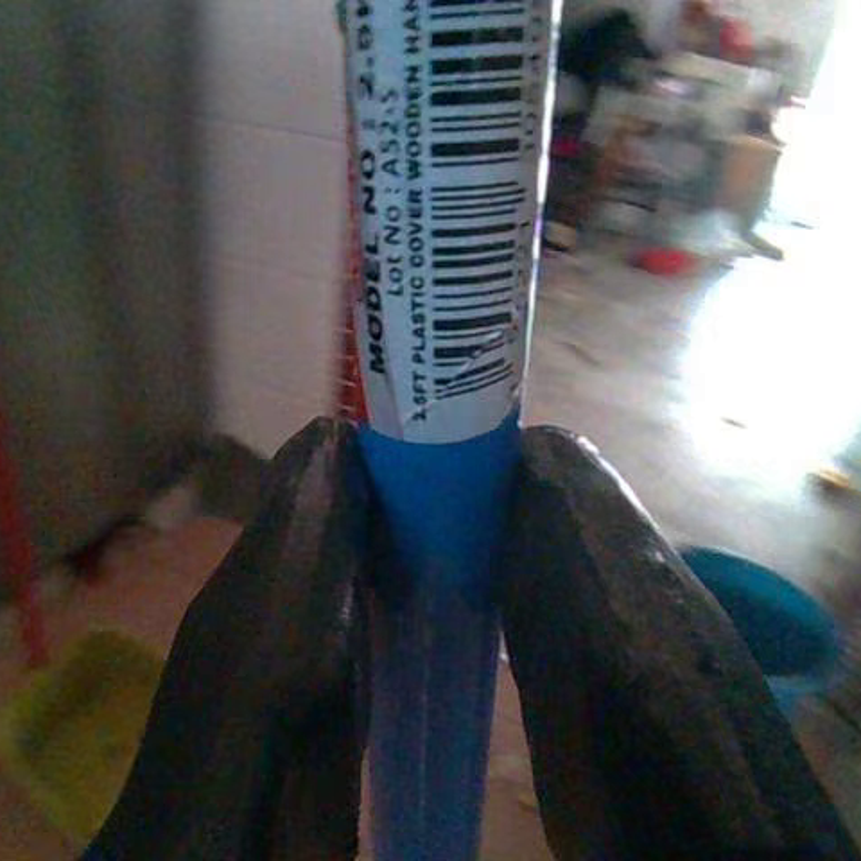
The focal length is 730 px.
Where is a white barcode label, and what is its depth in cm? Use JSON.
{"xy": [443, 72], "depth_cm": 6.2}
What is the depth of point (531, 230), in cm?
7.1
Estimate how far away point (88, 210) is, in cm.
101.6
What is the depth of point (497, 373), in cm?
7.5
